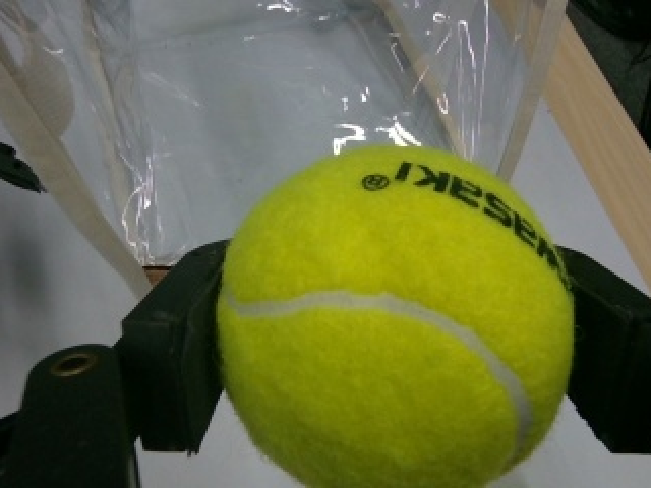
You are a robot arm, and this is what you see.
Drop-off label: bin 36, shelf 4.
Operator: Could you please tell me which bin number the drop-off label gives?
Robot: The drop-off label gives bin 36.
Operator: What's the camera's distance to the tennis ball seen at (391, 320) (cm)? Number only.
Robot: 6.1
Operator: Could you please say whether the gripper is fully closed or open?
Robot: Partly open, with its jaws apart.
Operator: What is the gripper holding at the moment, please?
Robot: A yellow tennis ball.
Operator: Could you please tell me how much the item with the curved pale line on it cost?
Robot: I'm sorry, but the photo can't tell me how much it cost.
